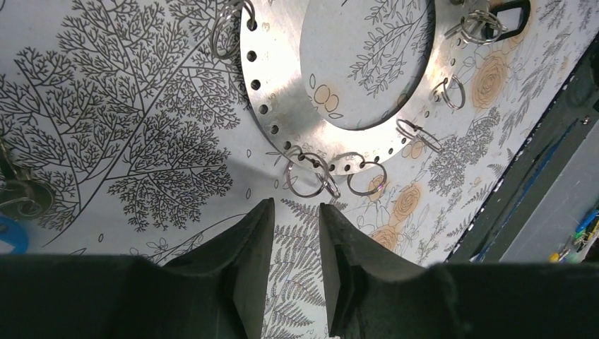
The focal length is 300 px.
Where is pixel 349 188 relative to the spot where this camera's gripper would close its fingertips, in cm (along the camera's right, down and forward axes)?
(3.2, -0.9, 3.8)

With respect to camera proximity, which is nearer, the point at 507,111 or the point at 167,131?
the point at 167,131

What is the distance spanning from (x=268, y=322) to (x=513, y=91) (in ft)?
0.842

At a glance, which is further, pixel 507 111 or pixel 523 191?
pixel 523 191

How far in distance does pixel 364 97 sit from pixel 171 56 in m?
0.099

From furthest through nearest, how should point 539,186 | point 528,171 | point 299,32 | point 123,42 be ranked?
point 539,186 > point 528,171 > point 299,32 > point 123,42

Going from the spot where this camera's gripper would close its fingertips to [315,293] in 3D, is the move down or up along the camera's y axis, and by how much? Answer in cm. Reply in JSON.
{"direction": "down", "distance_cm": 6.6}

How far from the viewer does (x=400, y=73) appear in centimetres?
17.1

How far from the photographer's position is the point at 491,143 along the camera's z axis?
256 millimetres

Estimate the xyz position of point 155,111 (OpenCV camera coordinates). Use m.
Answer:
(-0.055, -0.023, 0.115)

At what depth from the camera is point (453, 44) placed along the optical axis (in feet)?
0.583

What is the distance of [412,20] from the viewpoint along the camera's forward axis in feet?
0.527

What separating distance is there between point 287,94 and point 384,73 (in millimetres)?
63

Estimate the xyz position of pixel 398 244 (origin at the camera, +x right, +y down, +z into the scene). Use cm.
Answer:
(7.8, 5.7, 24.2)

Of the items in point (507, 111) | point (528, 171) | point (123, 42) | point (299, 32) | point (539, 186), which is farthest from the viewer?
point (539, 186)

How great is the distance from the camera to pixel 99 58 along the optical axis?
0.100 m

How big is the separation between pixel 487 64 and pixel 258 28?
174mm

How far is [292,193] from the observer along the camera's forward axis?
166 millimetres

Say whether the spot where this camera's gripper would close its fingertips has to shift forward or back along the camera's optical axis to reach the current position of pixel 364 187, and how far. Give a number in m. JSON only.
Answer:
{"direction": "forward", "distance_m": 0.045}

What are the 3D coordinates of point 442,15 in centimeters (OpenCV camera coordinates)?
(8.0, -8.8, 16.9)

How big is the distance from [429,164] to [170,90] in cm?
18.1

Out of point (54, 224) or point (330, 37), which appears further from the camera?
point (330, 37)

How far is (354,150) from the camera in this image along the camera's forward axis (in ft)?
0.568

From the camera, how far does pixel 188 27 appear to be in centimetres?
11.0

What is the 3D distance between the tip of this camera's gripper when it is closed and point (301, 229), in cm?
3.4

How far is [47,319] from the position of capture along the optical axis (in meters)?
0.029

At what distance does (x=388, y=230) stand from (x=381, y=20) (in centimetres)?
14.4
